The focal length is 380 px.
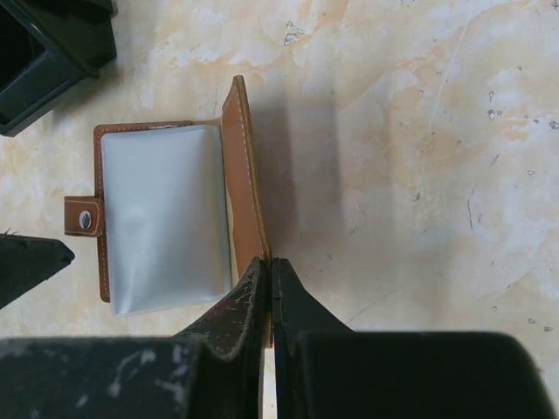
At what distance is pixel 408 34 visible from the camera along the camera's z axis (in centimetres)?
16.1

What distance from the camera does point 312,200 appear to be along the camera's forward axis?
189 millimetres

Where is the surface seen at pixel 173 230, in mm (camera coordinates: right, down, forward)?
(-56, 11, 199)

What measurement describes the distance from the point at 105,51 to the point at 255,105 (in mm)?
126

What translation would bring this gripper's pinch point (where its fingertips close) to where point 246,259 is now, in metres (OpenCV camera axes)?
(-0.013, 0.002, 0.025)

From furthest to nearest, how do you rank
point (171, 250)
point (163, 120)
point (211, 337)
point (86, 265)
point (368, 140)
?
1. point (86, 265)
2. point (163, 120)
3. point (171, 250)
4. point (368, 140)
5. point (211, 337)

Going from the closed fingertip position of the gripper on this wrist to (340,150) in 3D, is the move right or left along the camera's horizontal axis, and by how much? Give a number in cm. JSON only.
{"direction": "right", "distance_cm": 3.1}

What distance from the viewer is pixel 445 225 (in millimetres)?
157

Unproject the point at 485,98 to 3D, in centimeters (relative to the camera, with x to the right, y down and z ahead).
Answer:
(8.1, -4.4, 14.7)

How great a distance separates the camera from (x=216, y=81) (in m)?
0.217

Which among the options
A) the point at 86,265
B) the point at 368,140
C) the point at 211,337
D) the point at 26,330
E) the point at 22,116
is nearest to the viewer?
the point at 211,337

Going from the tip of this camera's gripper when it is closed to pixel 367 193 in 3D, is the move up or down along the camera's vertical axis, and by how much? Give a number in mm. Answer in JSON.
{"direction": "up", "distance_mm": 29}

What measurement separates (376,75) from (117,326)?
0.245 m

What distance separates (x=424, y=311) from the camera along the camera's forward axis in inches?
6.41

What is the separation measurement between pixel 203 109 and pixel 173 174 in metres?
0.049

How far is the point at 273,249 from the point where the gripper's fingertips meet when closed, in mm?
54

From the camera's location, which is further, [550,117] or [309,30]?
[309,30]

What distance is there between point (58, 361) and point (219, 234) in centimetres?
17.1

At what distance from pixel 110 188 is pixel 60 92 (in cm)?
9.1

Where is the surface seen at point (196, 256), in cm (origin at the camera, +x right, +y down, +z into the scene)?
(-4.4, 2.5, 20.0)

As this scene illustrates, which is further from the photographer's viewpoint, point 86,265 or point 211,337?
point 86,265

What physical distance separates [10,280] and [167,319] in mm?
94

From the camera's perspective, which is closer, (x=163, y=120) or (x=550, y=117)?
(x=550, y=117)

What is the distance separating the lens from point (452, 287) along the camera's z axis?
15.7cm

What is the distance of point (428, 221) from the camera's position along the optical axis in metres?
0.160

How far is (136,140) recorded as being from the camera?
0.202m

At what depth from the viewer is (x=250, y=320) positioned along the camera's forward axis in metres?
0.086
